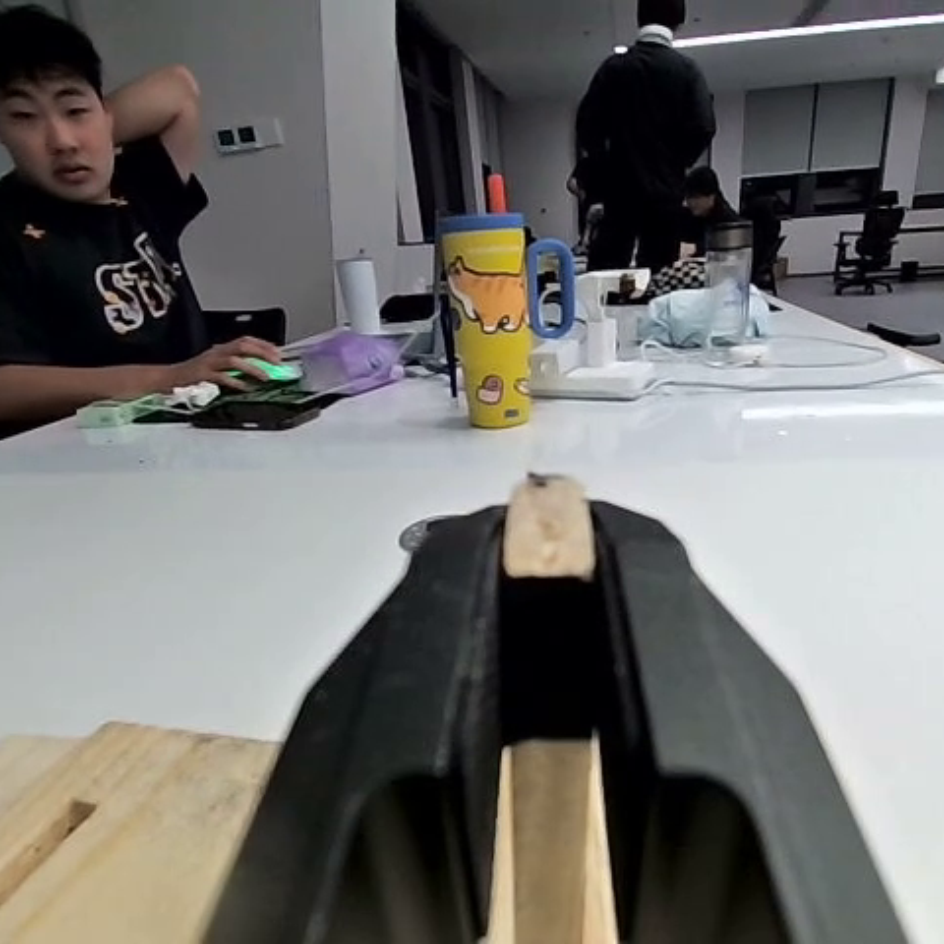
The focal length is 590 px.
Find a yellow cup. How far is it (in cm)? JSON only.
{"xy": [488, 264], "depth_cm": 54.9}
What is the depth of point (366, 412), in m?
0.67
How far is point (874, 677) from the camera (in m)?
0.24
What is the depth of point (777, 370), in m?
0.75
